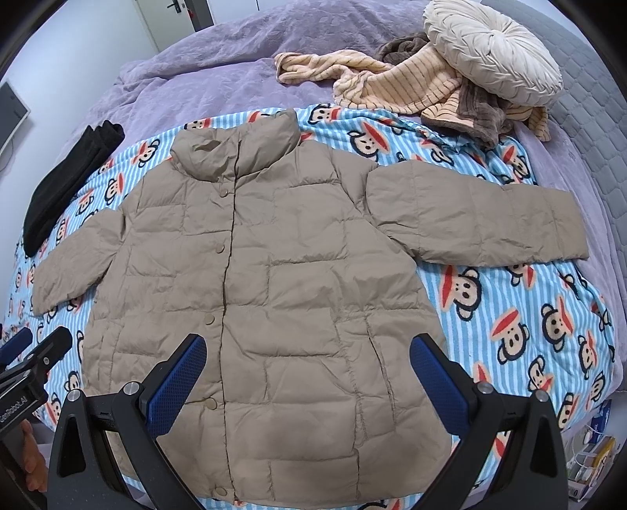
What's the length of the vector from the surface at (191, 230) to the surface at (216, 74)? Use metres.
0.585 metres.

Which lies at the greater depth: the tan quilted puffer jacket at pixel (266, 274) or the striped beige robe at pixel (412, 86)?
The striped beige robe.

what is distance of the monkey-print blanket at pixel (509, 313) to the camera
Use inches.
10.0 inches.

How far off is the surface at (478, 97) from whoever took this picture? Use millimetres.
304 millimetres.

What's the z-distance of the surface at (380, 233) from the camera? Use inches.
11.9 inches.

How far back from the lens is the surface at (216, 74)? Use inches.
20.8 inches.

